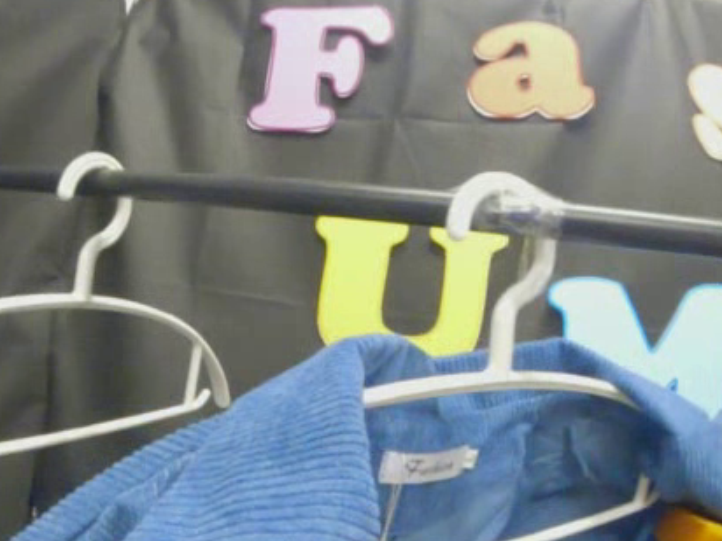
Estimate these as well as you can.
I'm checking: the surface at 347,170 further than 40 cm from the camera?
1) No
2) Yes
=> 2
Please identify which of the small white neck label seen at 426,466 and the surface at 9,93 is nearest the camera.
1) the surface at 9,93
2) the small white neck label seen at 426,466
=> 2
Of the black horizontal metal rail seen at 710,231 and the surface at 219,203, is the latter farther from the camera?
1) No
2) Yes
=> 2
